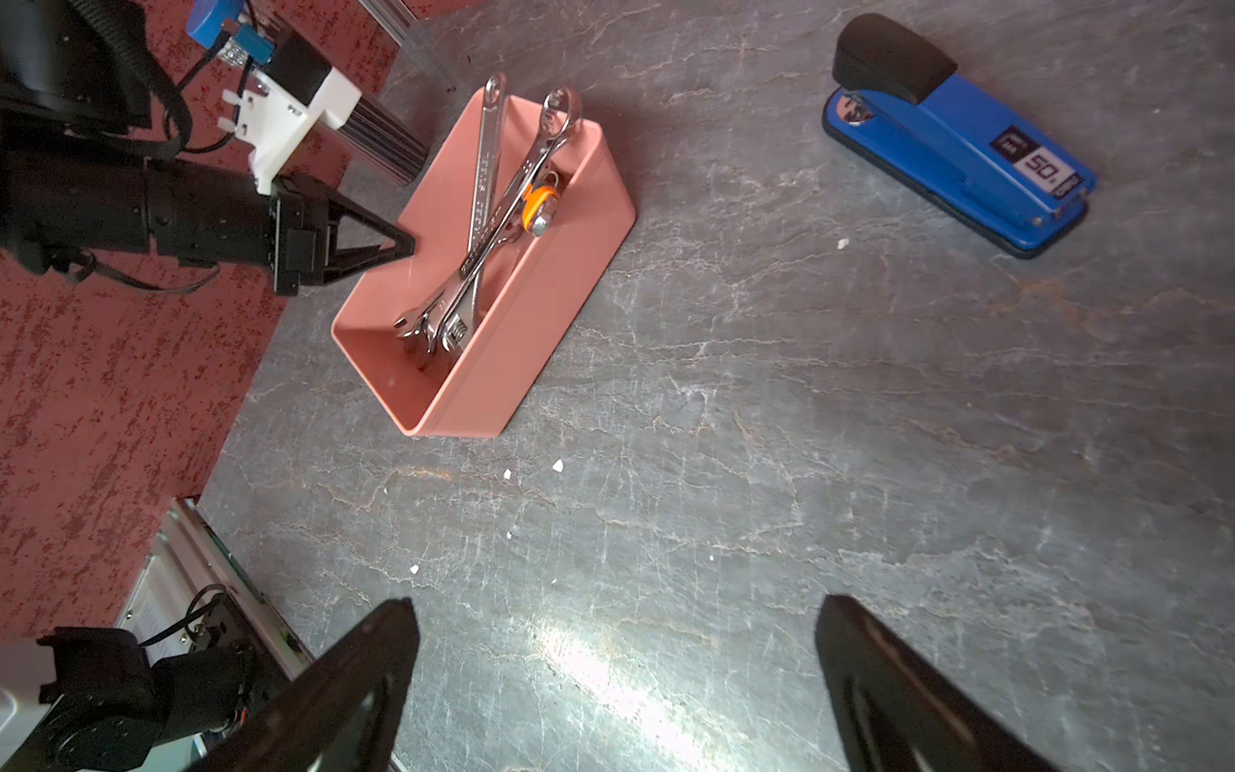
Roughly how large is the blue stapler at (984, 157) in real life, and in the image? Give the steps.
Actual span ≈ 15.0 cm
Opposite edges: (835, 59), (1080, 220)
Span in pixels = √((1080 − 835)² + (220 − 59)²) = 293 px
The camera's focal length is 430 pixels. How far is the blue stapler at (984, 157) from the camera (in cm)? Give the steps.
Distance from the camera = focal length × actual span ÷ span in pixels = 430 × 15.0 ÷ 293 = 22.0 cm
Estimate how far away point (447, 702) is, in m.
0.32
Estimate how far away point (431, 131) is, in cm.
53.9
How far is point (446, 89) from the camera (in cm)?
55.0
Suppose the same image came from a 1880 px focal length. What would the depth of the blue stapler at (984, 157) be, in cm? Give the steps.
Distance from the camera = focal length × actual span ÷ span in pixels = 1880 × 15.0 ÷ 293 = 96.2 cm
